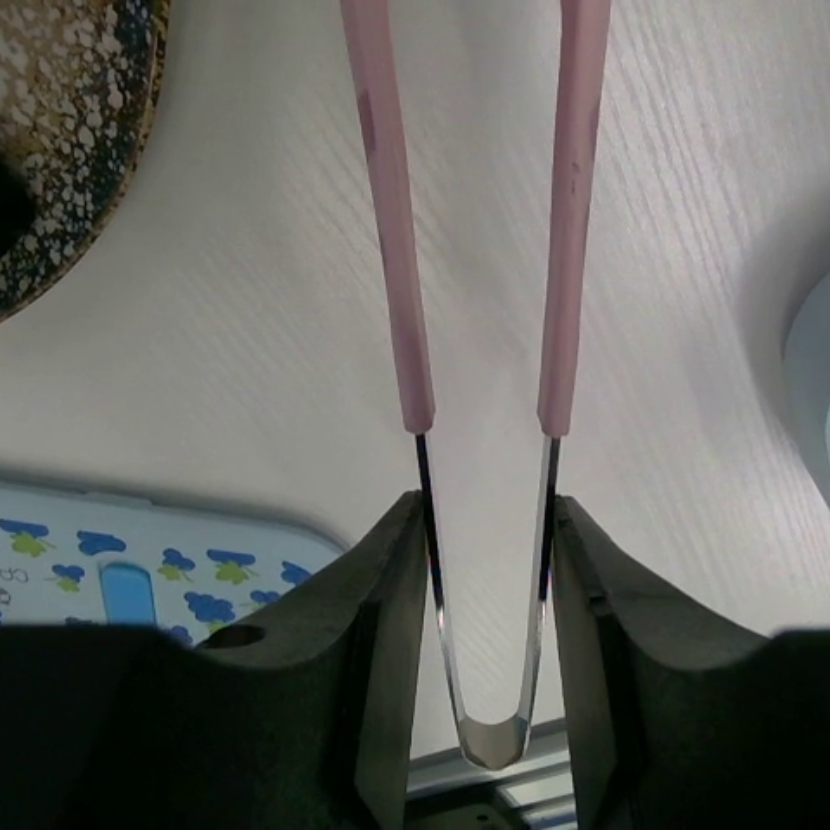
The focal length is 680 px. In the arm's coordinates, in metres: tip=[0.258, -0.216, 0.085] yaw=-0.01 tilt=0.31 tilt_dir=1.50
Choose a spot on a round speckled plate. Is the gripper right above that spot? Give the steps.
Round speckled plate: pixel (56, 78)
Where the gripper would land: (492, 359)
Gap right in the image ~ -0.105 m
Gap up in the image ~ 0.079 m
Image right, in the arm's axes = (cos(yaw), sin(yaw)) = (cos(-0.01), sin(-0.01)) = (1.000, -0.010)
Image up, in the arm's axes = (-sin(yaw), cos(yaw)) = (0.010, 1.000)
Move = gap right * image right + gap up * image up = -0.105 * (1.000, -0.010) + 0.079 * (0.010, 1.000) = (-0.104, 0.080) m
Target = tip + move = (0.258, -0.216) + (-0.104, 0.080) = (0.154, -0.136) m
Length of the move = sqrt((-0.104)**2 + 0.080**2) = 0.131 m
Lined up (within 0.02 m)? 0.131 >= 0.02, so no
